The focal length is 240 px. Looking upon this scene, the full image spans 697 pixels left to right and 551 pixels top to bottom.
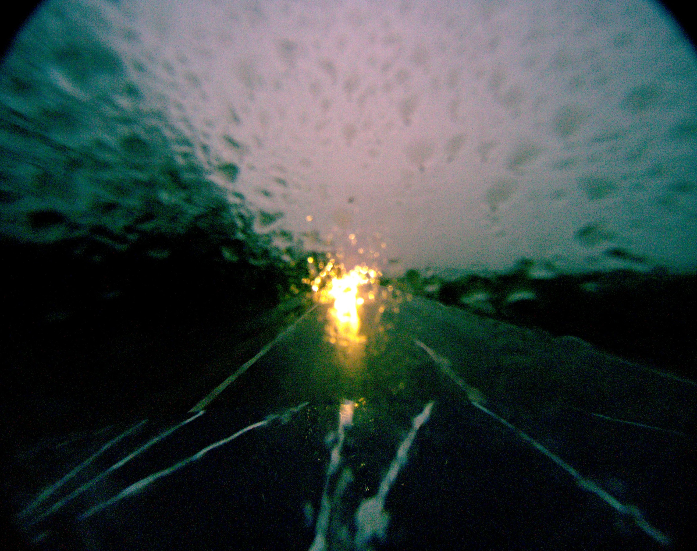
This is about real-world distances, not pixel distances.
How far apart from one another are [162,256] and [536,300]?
24.7 metres

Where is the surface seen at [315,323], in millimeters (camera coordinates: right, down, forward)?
(-1240, 1623, 8808)

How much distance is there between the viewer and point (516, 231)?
2198mm

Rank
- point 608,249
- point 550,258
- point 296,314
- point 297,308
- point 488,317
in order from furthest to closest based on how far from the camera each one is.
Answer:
1. point 297,308
2. point 296,314
3. point 488,317
4. point 550,258
5. point 608,249

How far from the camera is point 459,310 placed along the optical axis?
12334 millimetres

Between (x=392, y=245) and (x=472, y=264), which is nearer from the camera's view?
(x=472, y=264)

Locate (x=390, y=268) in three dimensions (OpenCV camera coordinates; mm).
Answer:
(434, -105, 2647)

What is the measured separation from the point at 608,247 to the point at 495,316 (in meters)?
9.47

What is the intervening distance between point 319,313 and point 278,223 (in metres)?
24.8

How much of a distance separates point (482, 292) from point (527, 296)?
5091 mm

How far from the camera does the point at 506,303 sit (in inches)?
729

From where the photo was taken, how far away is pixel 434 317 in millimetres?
9820

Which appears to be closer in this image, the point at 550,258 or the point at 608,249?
the point at 608,249

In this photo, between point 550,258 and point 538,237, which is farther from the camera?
point 550,258

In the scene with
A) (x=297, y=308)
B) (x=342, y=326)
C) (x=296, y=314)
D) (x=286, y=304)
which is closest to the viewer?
(x=342, y=326)

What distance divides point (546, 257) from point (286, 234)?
111 ft

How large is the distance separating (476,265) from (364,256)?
3.65ft

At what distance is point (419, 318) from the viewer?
943 centimetres

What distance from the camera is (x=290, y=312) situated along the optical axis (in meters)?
12.7

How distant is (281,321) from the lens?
1043 cm

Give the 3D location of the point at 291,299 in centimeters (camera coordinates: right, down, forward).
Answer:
(-509, 185, 2133)

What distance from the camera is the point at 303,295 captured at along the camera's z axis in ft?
85.4

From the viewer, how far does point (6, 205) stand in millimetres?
7930
